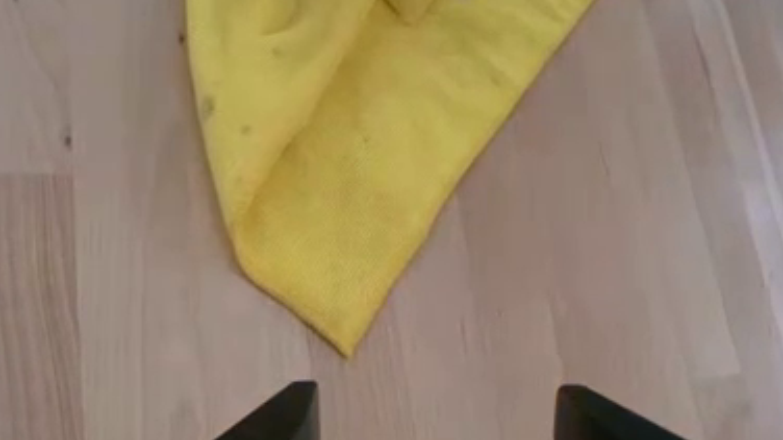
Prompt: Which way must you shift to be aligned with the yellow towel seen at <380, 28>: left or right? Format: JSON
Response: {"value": "left"}

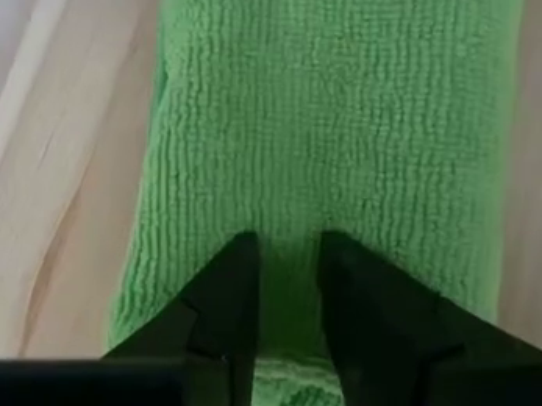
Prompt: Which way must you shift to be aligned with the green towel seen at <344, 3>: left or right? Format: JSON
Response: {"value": "right"}

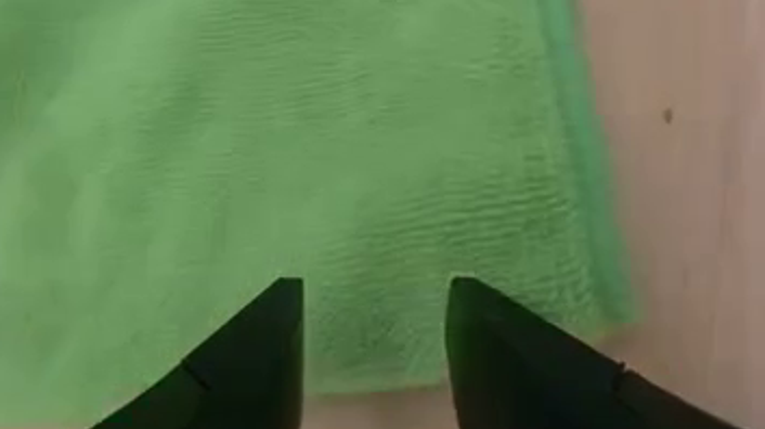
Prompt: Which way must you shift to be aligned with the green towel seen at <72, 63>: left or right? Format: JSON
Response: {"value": "left"}

